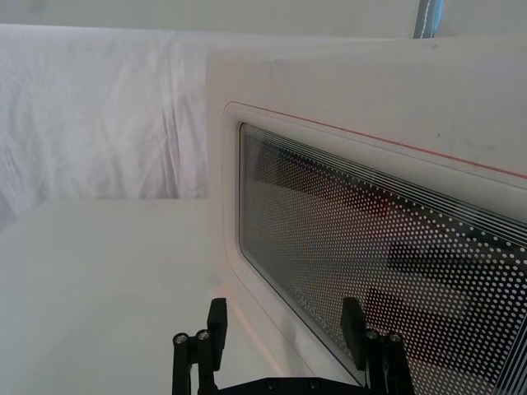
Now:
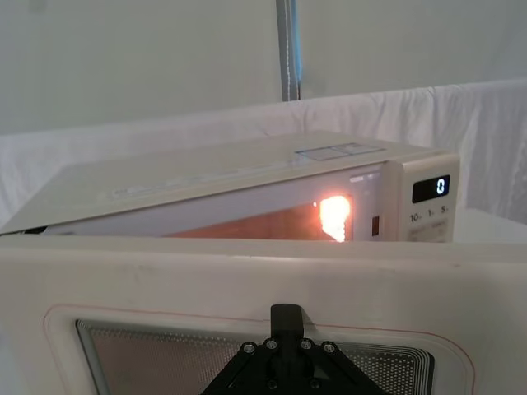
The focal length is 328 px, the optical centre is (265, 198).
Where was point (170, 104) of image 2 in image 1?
[302, 36]
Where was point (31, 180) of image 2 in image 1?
[191, 71]
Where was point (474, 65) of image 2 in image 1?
out of view
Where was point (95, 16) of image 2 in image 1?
out of view
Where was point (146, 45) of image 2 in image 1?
out of view
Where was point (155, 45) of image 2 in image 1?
out of view
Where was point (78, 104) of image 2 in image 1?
[225, 24]
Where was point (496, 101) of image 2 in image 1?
out of view
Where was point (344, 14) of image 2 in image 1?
out of view
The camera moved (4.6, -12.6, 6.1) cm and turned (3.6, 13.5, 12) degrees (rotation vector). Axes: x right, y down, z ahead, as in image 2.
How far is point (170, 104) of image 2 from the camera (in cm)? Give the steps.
Same point in image 1: (302, 36)
Lens distortion: small
With the camera's turn undone = (302, 36) rotated by (-3.6, -13.5, -12) degrees = (193, 63)
Disparity in y = 63 - 104 = -41 px
Pixels from centre = 63 - 198 = -135 px
Depth = (focal length * move down - pixels from centre * move ahead) / disparity = (328 * (-12.6) - (-135) * 6.1) / (-41) = (-4132.8 - (-823.5)) / (-41) = -3309.3 / (-41) = 80.7 cm
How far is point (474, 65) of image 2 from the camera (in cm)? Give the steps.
Same point in image 1: out of view, so can't triangulate
Estimated depth ≈ 108.5 cm
